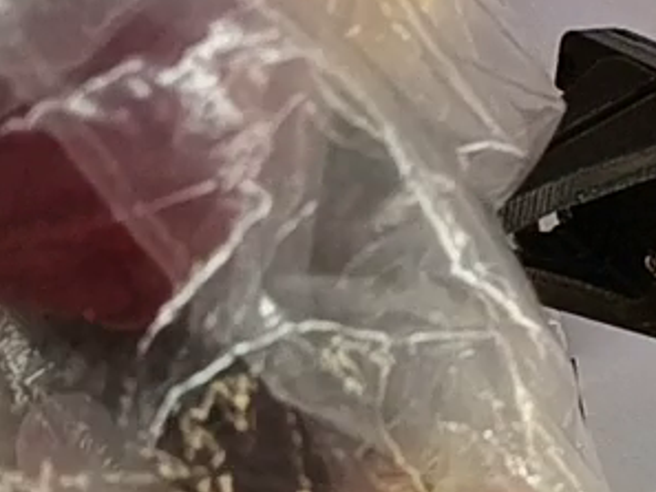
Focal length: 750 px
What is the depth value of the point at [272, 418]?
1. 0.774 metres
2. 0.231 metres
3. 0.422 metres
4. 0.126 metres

4. 0.126 metres

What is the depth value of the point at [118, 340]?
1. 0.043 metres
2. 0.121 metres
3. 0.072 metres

2. 0.121 metres

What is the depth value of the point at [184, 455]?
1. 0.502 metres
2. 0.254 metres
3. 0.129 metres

3. 0.129 metres

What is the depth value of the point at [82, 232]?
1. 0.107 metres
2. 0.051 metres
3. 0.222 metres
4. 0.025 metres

1. 0.107 metres

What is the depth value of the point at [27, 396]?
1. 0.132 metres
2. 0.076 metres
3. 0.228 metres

1. 0.132 metres

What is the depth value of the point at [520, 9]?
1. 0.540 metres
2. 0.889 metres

1. 0.540 metres

